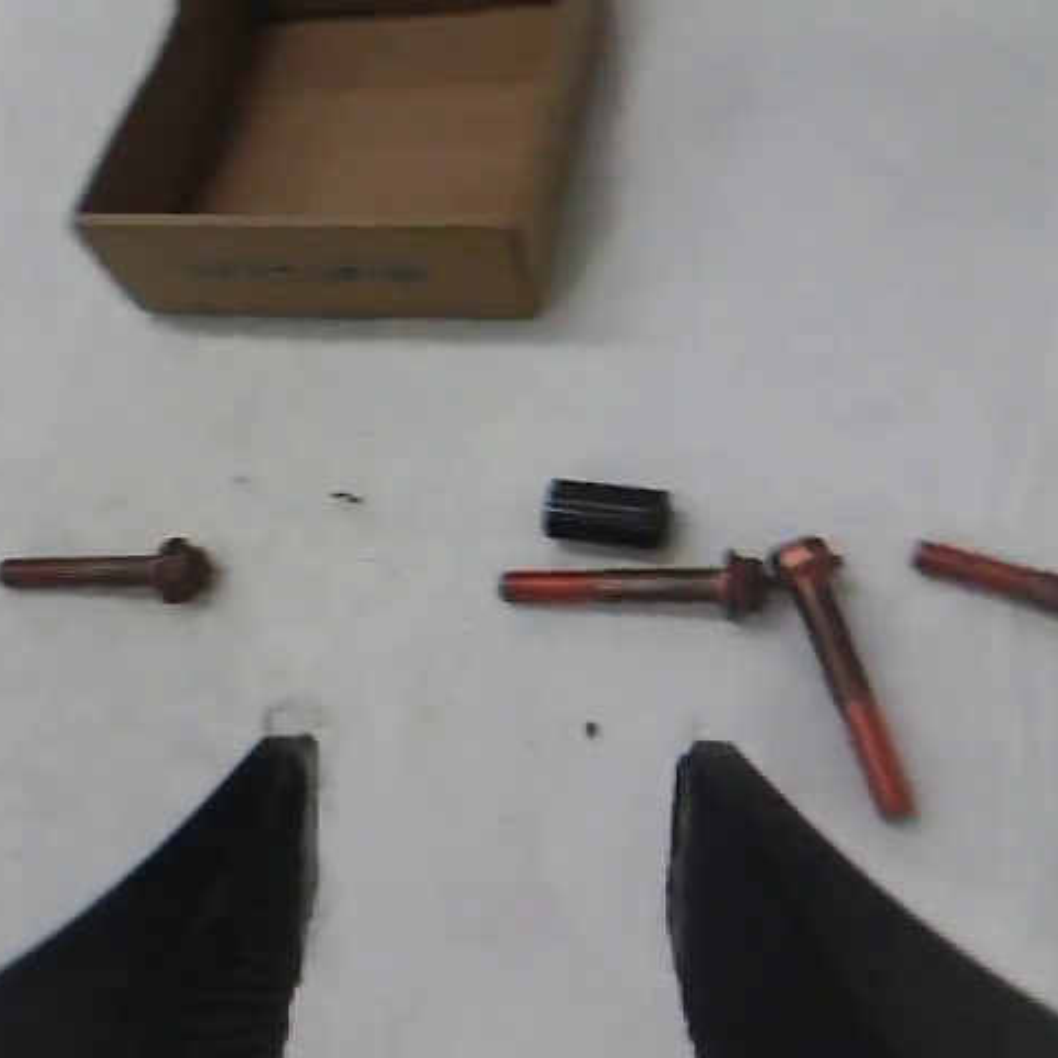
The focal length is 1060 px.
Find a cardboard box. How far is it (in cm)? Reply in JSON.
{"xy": [347, 157], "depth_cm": 39.4}
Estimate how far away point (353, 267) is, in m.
0.34
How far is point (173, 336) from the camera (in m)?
0.38
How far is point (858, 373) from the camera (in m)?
0.31
